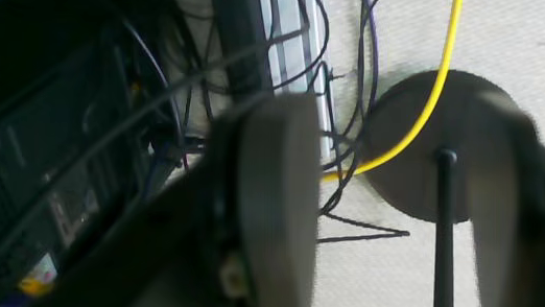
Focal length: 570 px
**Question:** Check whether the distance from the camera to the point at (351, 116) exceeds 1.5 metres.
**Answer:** no

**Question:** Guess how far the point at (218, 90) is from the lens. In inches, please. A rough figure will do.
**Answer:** 29 inches

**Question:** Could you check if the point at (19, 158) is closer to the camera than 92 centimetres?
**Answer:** yes

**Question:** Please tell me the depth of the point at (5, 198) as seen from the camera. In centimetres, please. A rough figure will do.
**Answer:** 53 centimetres

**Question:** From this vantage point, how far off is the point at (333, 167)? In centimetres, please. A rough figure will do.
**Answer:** 78 centimetres

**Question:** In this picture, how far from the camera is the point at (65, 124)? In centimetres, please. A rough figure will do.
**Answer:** 60 centimetres

